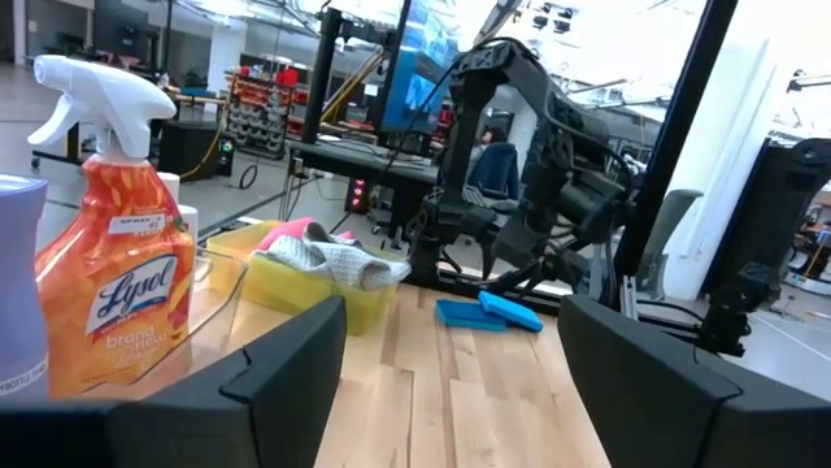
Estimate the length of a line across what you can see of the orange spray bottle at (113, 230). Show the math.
Actual span ≈ 23.5 cm
Edge pixels: (104, 66), (122, 384)
Span in the image = √((122 − 104)² + (384 − 66)²) = 319 px
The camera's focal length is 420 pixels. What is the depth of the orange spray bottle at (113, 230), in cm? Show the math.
Distance = focal length × actual span / span in the image = 420 × 23.5 / 319 = 30.9 cm
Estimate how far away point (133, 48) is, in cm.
396.4
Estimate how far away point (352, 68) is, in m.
1.387
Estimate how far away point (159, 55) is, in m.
4.234
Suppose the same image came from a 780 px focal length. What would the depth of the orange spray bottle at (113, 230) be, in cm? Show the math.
Distance = focal length × actual span / span in the image = 780 × 23.5 / 319 = 57.5 cm
